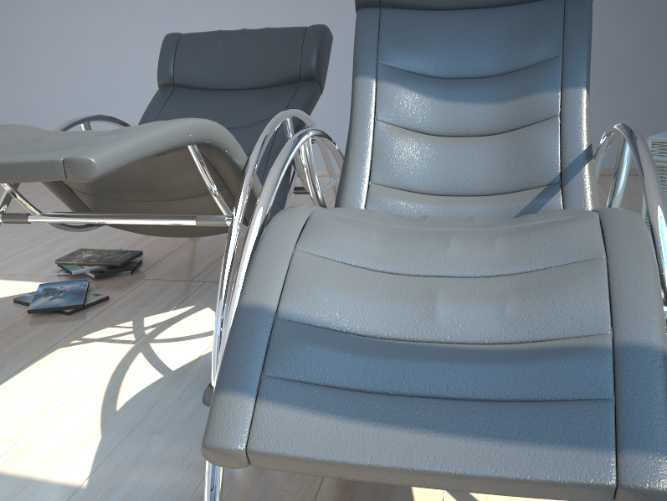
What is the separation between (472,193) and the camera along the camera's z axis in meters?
2.10

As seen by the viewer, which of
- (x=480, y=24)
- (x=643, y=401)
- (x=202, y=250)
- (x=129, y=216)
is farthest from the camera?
(x=202, y=250)

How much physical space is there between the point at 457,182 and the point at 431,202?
98 millimetres

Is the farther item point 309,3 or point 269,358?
point 309,3

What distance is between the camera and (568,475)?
37.1 inches

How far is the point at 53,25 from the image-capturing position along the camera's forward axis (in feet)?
17.0

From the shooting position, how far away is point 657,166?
8.63 feet

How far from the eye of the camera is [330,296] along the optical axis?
4.12 ft

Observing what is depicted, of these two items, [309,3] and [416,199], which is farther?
[309,3]

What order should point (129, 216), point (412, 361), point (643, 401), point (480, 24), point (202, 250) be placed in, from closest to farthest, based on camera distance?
point (643, 401) < point (412, 361) < point (129, 216) < point (480, 24) < point (202, 250)

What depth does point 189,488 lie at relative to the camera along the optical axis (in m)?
1.53

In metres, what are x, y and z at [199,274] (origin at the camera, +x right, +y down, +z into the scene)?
(-0.54, 0.10, 2.99)

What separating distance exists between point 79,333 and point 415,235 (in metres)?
1.42

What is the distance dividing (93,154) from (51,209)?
3.17m

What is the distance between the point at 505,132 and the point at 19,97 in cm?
436

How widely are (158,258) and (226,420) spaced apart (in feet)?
7.45

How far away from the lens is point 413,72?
2272 millimetres

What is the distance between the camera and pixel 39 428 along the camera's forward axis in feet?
5.88

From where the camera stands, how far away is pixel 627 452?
37.6 inches

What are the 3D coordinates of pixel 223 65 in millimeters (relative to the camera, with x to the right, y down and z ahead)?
(-469, -783, 3132)

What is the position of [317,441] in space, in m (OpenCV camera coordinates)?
(-0.02, 0.26, 1.03)

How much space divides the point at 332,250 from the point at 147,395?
2.80 ft

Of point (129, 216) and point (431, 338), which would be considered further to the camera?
point (129, 216)
